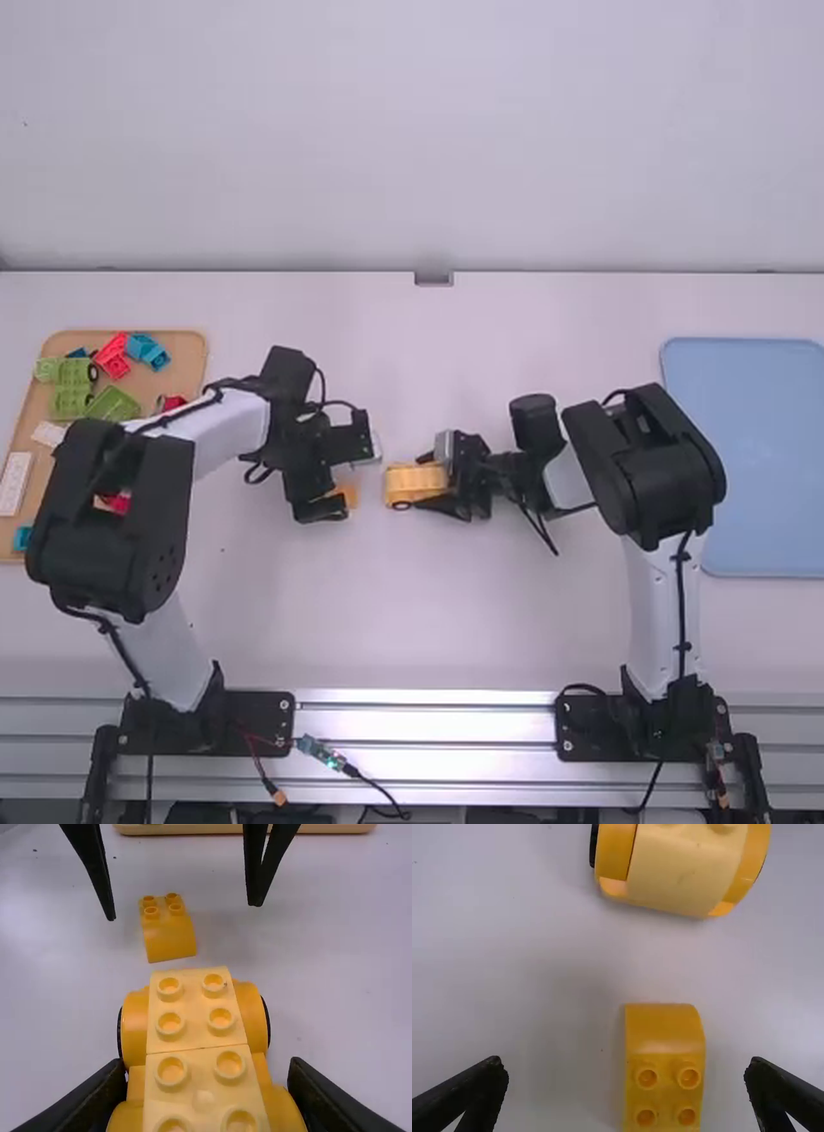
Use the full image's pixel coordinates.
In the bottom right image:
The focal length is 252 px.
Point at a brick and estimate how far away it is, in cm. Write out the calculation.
Location: (665, 1046)
Endpoints: (625, 1067), (705, 1069)
Size in the image = sqrt((705 - 625)^2 + (1069 - 1067)^2) = 80 px
Real size: about 3.1 cm
Distance from the camera = focal length * real size / size in the image = 252 * 3.1 / 80 = 9.8 cm
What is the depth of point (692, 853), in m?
0.078
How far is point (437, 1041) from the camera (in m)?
0.111
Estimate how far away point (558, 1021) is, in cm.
11.4
